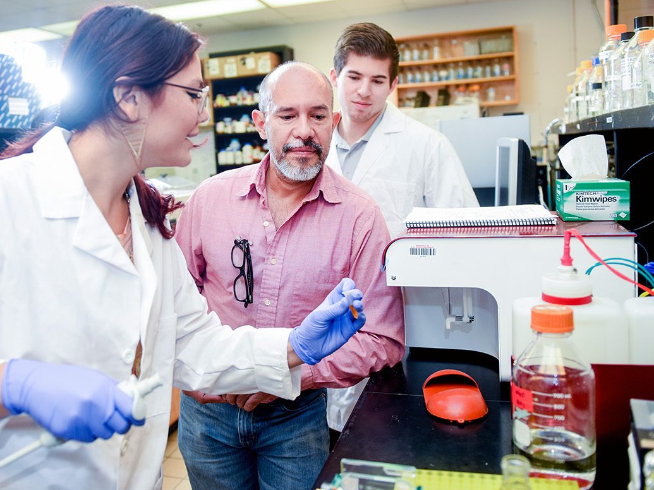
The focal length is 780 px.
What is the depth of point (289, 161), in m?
1.51
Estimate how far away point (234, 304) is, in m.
1.51
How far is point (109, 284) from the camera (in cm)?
108.1
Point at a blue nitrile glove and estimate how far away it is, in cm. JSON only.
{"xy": [67, 398], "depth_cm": 91.9}
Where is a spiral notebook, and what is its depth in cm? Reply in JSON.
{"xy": [479, 216], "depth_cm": 131.0}
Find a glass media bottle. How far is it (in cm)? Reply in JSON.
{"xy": [555, 401], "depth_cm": 97.6}
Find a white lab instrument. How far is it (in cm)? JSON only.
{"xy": [489, 279], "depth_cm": 122.2}
